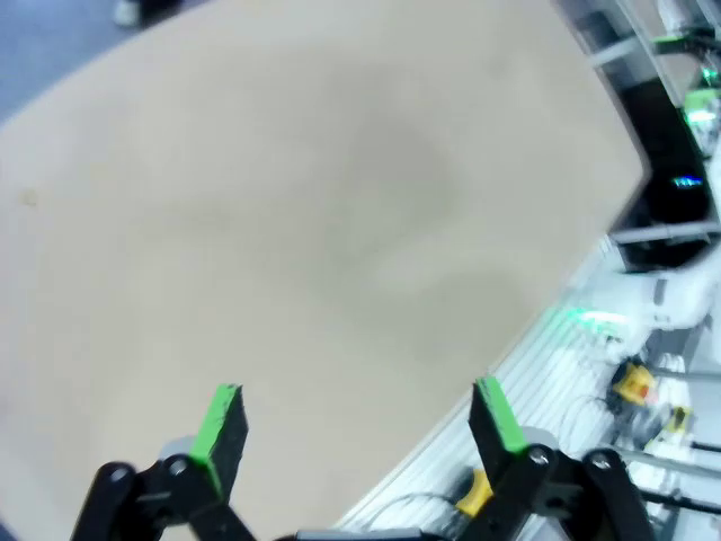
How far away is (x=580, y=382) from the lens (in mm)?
795

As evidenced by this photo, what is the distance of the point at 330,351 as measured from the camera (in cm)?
42.7

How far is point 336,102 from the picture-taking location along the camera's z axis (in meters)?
0.440

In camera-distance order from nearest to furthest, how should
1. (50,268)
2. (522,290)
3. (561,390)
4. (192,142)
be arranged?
(50,268) < (192,142) < (522,290) < (561,390)

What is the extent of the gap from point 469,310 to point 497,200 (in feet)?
0.514

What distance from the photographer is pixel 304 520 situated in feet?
1.324

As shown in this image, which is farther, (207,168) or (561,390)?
(561,390)

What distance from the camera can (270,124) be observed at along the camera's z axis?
0.410m

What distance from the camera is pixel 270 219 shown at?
407mm

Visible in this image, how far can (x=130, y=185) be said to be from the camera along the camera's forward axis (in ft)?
1.151

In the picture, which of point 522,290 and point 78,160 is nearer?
point 78,160

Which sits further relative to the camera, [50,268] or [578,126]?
[578,126]

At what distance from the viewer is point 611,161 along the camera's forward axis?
2.148ft

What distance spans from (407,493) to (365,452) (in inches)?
9.92

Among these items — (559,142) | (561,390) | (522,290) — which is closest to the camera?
(522,290)

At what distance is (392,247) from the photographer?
18.16 inches

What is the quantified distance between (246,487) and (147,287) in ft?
0.749

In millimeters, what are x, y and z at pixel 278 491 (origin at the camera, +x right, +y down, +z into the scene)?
(-87, 232, 394)

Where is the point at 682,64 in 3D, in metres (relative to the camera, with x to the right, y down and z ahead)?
(1.382, -0.908, 1.175)

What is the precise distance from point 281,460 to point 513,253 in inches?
15.60

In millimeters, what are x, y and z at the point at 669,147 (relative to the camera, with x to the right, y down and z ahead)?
(1283, -537, 1282)

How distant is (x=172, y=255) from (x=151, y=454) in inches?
7.88

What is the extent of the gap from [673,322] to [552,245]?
1.173ft
